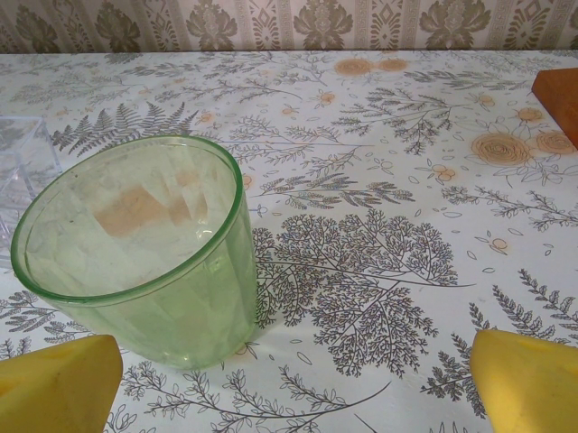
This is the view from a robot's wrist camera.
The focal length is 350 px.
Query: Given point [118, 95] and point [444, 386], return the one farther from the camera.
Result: point [118, 95]
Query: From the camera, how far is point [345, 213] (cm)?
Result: 23.7
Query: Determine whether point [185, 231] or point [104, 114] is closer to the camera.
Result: point [185, 231]
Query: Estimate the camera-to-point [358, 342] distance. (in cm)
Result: 17.7
